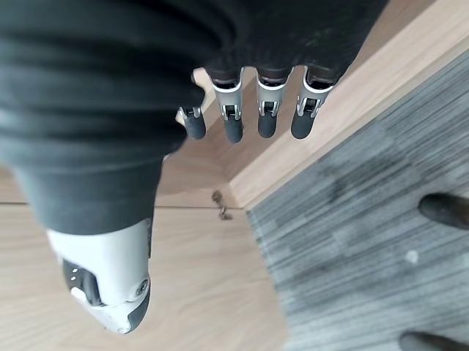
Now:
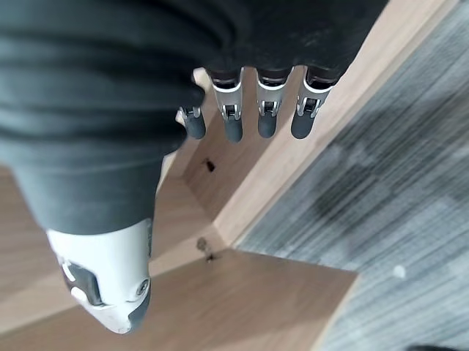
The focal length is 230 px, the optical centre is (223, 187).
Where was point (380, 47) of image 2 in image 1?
[447, 32]
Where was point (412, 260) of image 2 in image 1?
[428, 247]
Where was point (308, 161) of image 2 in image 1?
[345, 135]
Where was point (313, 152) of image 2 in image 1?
[353, 126]
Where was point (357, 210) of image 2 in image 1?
[384, 191]
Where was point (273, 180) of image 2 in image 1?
[304, 148]
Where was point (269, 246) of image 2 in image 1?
[281, 216]
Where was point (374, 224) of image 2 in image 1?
[397, 207]
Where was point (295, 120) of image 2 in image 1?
on the gripper
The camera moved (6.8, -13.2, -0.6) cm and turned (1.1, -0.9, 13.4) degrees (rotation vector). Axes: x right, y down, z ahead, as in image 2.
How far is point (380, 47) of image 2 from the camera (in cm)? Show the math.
Match in image 1: (447, 32)
Lens distortion: too large to triangulate
Depth by eye: about 48.2 cm
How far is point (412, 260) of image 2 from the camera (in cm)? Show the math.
Match in image 1: (428, 247)
Lens distortion: small
Without the rotation = (428, 247) rotated by (-1.1, 0.9, -13.4) degrees = (444, 202)
Shift in y = 202 - 260 = -58 px
Pixels from centre = 202 - 187 = 15 px
Depth = (focal length * move down - pixels from centre * move ahead) / shift = (230 * (-13.2) - 15 * (-0.6)) / (-58) = (-3036 - (-9)) / (-58) = -3027 / (-58) = 52.2 cm
